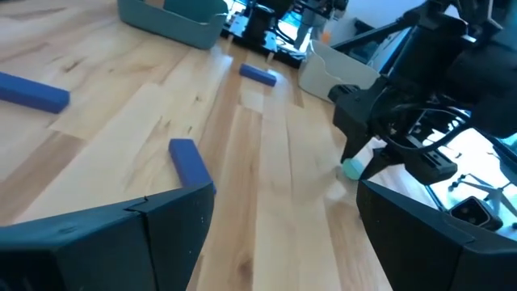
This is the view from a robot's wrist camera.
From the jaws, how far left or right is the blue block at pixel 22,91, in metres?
Left 0.236 m.

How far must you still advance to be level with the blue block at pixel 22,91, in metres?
Roughly 0.150 m.

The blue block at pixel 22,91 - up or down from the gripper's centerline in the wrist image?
Up.

